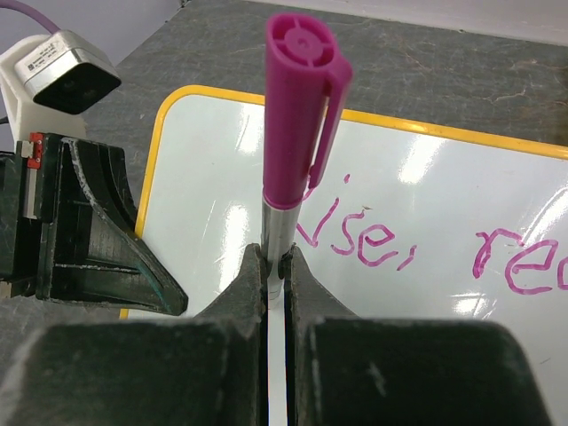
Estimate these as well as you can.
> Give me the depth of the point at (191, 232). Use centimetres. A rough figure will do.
22
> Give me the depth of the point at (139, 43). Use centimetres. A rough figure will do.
65
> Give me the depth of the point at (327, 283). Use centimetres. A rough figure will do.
20
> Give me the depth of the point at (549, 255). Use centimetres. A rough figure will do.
16
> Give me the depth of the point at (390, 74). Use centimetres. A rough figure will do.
48
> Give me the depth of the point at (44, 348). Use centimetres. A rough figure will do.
3
